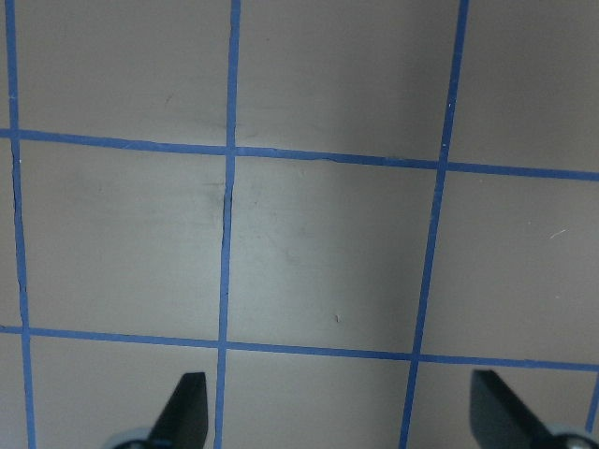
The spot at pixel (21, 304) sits 20.6 inches from the camera.
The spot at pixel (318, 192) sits 19.6 inches from the camera.
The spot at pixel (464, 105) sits 18.9 inches from the camera.
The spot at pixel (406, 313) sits 20.8 inches from the camera.
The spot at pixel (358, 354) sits 21.2 inches from the camera.
